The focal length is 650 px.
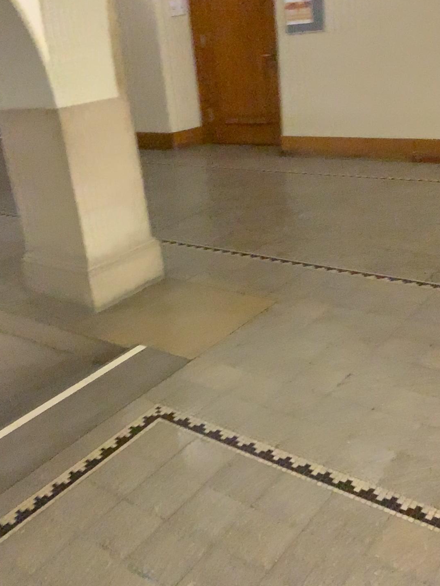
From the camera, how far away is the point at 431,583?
1.83 meters

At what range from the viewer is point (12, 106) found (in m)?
3.51

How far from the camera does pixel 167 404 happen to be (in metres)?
2.80

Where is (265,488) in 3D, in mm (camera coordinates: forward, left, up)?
(2264, -156, -670)

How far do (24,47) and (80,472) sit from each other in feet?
6.90

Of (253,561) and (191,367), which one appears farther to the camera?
(191,367)

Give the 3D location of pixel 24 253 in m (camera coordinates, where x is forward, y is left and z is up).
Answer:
(4.07, 1.22, 0.24)

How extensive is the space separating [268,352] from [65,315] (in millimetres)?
1351

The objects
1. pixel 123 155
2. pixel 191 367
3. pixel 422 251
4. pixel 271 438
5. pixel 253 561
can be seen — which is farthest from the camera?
pixel 422 251

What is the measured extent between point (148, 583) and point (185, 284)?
226 centimetres

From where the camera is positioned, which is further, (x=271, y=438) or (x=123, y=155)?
(x=123, y=155)

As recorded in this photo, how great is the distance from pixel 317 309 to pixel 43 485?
172 centimetres

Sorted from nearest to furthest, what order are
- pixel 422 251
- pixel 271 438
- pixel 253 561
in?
pixel 253 561 → pixel 271 438 → pixel 422 251

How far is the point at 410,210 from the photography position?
4938 millimetres

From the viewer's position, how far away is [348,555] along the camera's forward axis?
195cm

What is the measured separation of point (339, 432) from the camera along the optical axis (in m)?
2.50

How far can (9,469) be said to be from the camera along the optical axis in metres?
2.48

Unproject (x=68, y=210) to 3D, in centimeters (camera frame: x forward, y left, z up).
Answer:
(359, 84, 45)

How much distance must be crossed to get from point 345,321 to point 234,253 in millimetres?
1294

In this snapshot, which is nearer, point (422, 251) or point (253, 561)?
point (253, 561)

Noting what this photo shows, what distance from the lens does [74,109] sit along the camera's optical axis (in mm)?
3433

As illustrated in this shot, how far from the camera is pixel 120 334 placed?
3.50m

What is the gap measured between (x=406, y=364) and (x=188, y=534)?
1.30 m
